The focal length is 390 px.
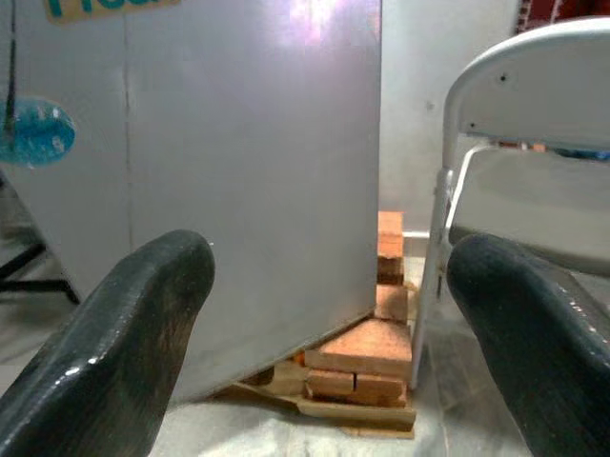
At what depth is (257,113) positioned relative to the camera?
484 millimetres

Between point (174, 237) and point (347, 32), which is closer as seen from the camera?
point (174, 237)

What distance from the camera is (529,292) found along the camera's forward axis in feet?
0.234

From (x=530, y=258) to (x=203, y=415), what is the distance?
36.89 inches

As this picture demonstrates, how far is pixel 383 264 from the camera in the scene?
0.942 meters

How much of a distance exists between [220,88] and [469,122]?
0.348 meters

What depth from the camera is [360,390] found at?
2.590 ft

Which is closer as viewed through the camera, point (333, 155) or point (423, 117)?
point (333, 155)

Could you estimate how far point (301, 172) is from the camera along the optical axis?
560mm

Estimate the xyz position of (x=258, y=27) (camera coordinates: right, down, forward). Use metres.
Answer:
(-0.060, -0.230, 0.438)

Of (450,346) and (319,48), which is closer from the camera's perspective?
(319,48)

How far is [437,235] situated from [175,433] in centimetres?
69.7

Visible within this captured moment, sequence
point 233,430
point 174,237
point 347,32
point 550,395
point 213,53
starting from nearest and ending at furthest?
1. point 550,395
2. point 174,237
3. point 213,53
4. point 347,32
5. point 233,430

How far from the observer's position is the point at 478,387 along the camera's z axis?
862mm

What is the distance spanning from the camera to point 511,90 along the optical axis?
0.479 meters

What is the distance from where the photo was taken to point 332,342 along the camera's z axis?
77.3 centimetres

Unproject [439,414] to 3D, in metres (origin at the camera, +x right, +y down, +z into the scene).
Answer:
(0.274, 0.395, 0.825)

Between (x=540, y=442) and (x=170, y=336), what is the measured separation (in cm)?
7.2

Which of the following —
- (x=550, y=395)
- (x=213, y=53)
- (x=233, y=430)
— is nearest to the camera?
(x=550, y=395)

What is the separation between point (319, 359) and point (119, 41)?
62.7 cm

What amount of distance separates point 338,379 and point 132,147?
0.593 meters

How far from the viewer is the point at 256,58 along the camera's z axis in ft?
1.485

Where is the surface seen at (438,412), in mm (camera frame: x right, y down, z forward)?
(273, 393, 828)
